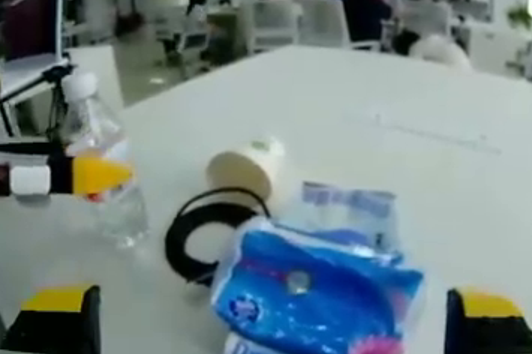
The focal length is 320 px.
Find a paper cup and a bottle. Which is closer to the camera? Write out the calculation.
Paper cup: pixel (254, 167), depth ~ 31.6 cm
Bottle: pixel (93, 131), depth ~ 23.8 cm
Depths: 23.8 < 31.6
Closer to the camera: bottle
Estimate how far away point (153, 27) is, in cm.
504.1
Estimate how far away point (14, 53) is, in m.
0.59
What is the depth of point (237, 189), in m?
0.32
